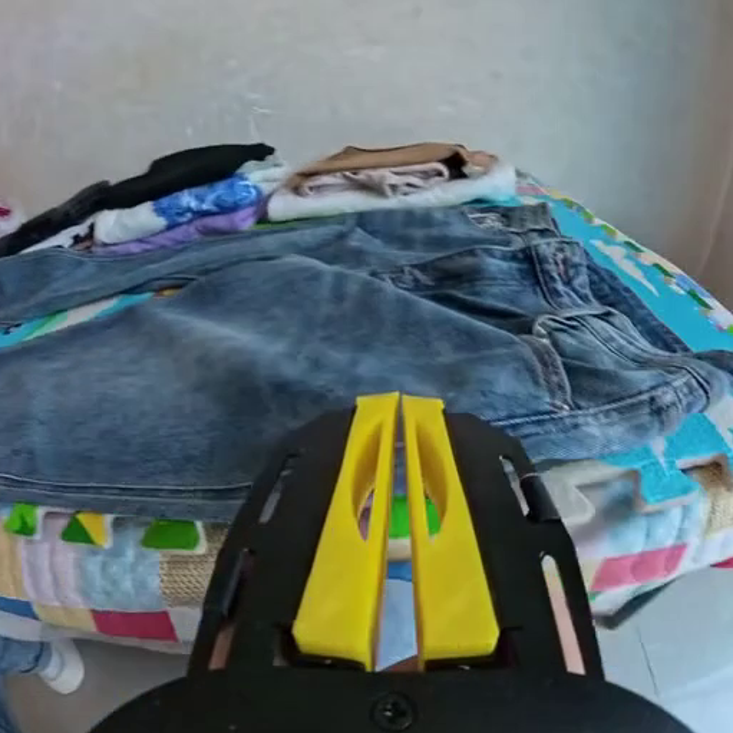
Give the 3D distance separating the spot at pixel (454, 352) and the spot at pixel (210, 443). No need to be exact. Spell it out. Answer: eighteen centimetres
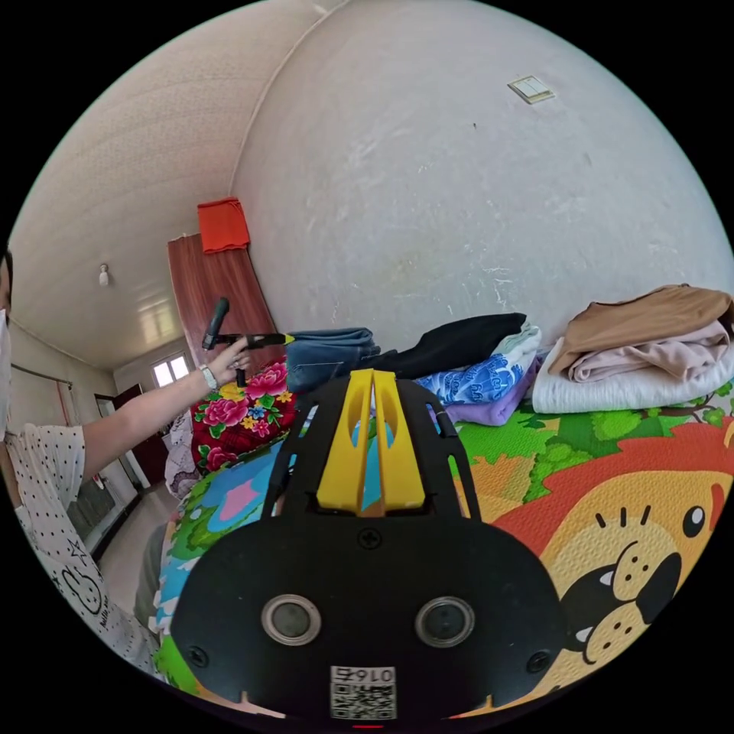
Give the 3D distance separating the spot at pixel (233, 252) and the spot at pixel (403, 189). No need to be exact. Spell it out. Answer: one hundred sixty-six centimetres
